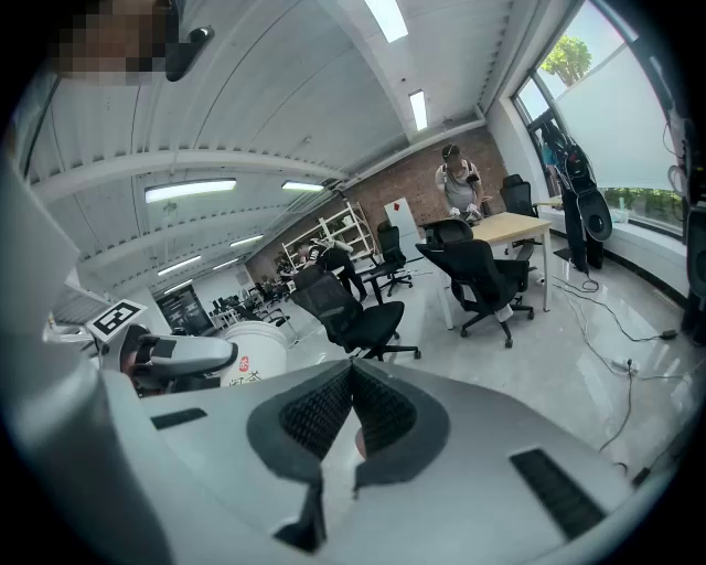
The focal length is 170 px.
how much farther is point 279,225 compared to the cup at 256,356
No need to be exact. About 5.4 meters
how much farther is point 318,224 compared to point 371,191
No need to be exact. About 0.8 meters
how much farther is point 359,203 compared to point 233,347
No need to be exact. About 4.6 meters
how much farther is point 220,302 compared to point 224,166
No need to be exact. About 3.0 meters
Kindly provide the distance between point 371,191 and point 233,347. No need to be exact. About 5.1 meters
Between the cup at 256,356 and point 318,224, how far is it? No need to be exact. About 5.5 meters
